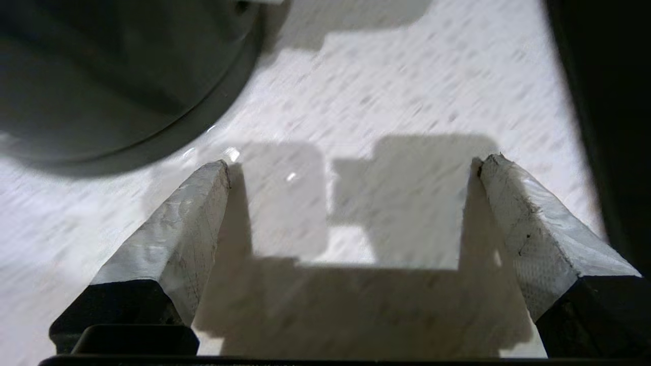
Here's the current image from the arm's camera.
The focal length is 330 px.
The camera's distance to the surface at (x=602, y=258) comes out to 3 inches.
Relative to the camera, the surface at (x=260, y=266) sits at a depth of 4 inches.
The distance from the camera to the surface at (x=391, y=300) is 4 inches.
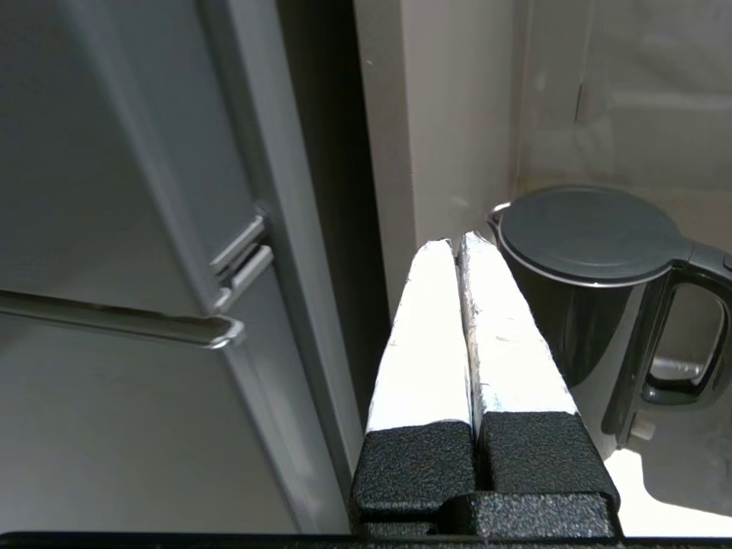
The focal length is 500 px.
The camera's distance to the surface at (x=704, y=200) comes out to 28 inches.
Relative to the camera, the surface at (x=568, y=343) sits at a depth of 14 inches.
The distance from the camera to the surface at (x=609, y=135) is 28 inches.
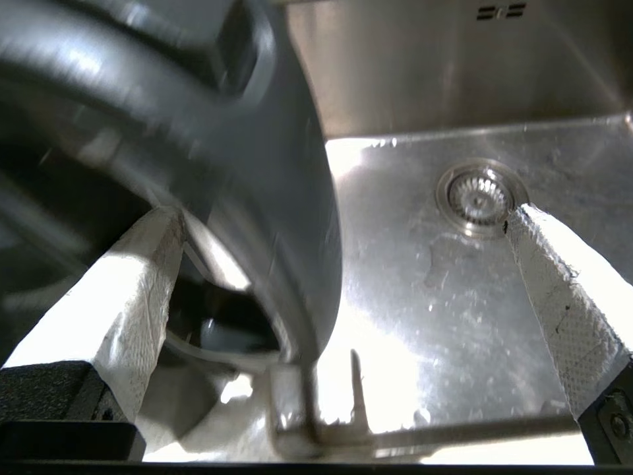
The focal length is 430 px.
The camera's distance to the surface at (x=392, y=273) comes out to 20 inches.
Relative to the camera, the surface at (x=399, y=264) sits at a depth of 20 inches.
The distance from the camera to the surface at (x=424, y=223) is 21 inches.
